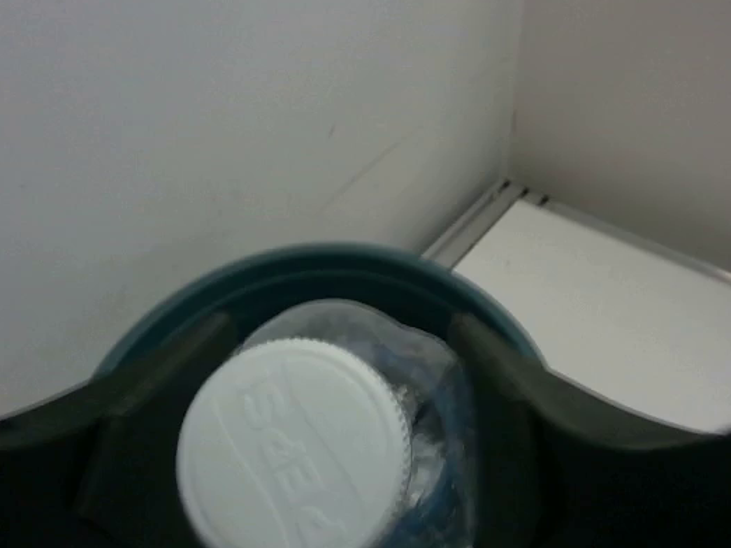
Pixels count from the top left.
[request] Which is farther out, the point at (372, 136) or the point at (112, 155)?
[reply] the point at (372, 136)
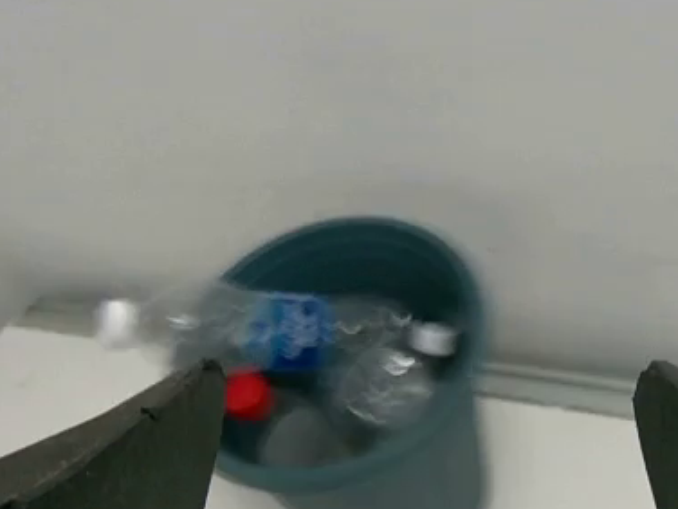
[request] Which is farther out, the point at (585, 185) or the point at (163, 253)?
[reply] the point at (163, 253)
